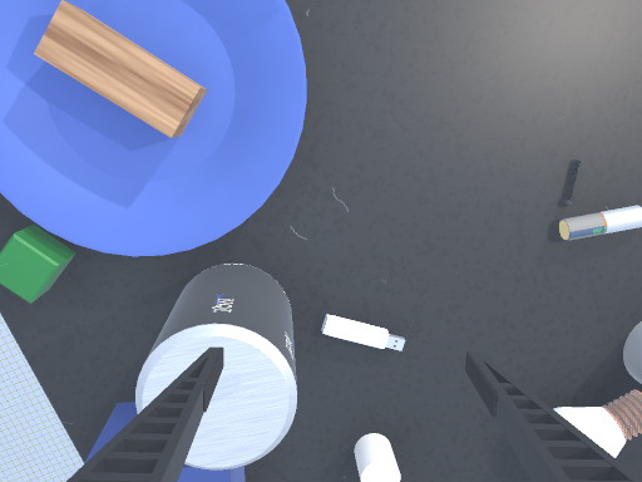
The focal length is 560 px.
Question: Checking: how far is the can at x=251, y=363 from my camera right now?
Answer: approx. 9.9 inches

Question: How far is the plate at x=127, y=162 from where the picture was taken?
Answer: approx. 13.0 inches

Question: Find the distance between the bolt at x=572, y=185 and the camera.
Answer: approx. 13.9 inches

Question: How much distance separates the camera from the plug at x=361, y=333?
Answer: approx. 14.1 inches

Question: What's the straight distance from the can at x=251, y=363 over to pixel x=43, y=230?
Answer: approx. 6.8 inches

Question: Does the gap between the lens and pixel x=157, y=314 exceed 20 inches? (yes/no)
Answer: no

